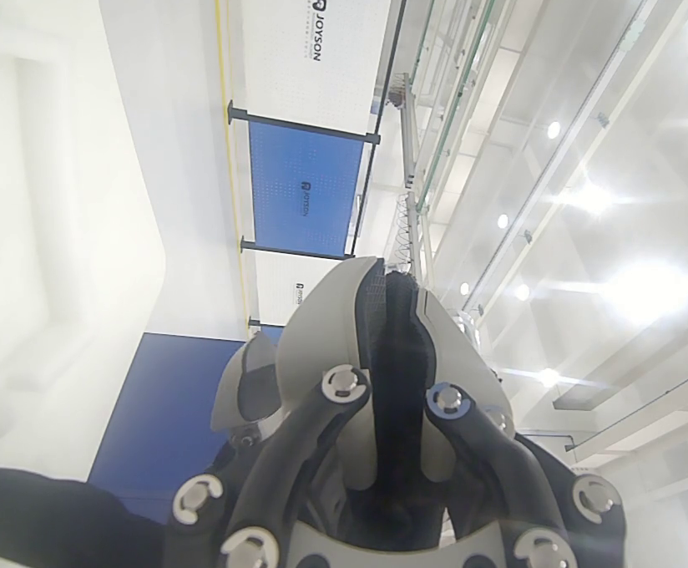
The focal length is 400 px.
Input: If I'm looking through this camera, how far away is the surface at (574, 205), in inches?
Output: roughly 179.8 in
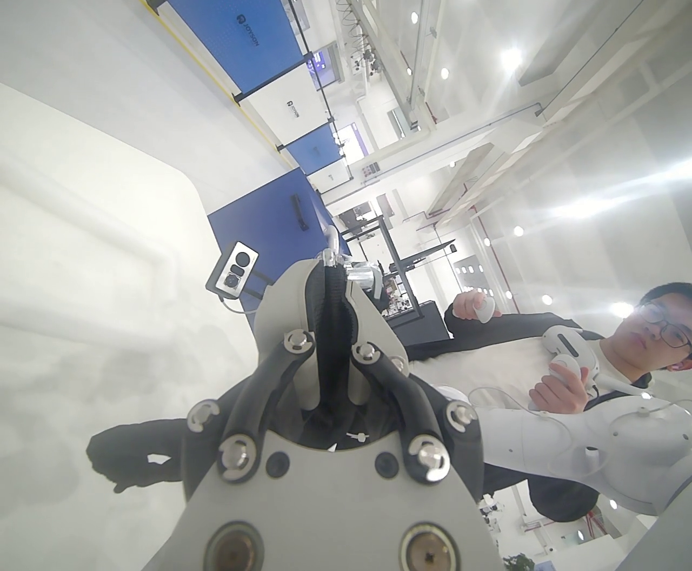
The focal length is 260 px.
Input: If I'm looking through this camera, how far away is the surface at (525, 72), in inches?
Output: roughly 147.0 in
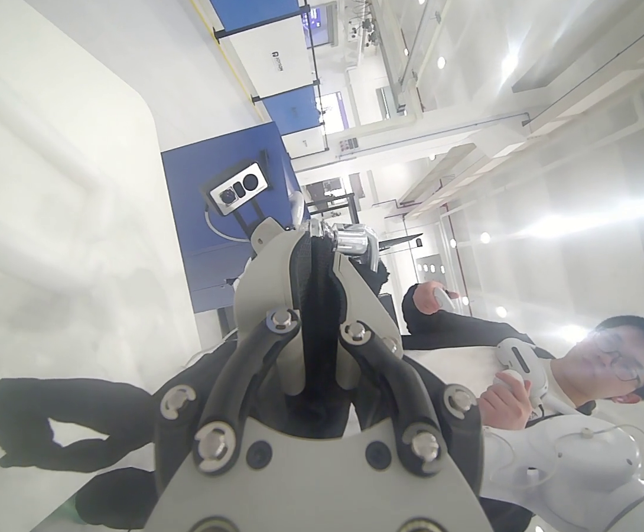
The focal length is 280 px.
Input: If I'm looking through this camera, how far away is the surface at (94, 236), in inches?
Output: roughly 13.1 in
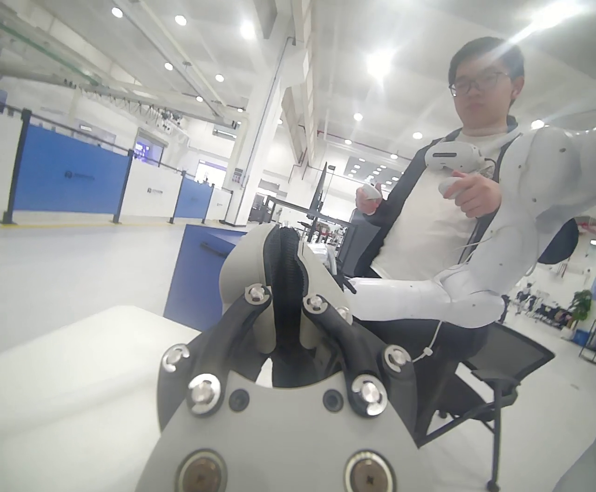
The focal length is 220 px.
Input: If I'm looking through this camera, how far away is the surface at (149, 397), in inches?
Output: roughly 14.0 in
